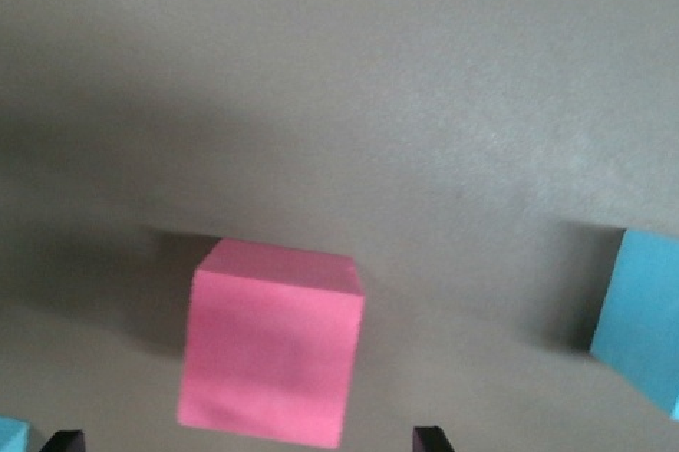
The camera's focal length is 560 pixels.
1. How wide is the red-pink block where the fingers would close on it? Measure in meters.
0.060 metres.
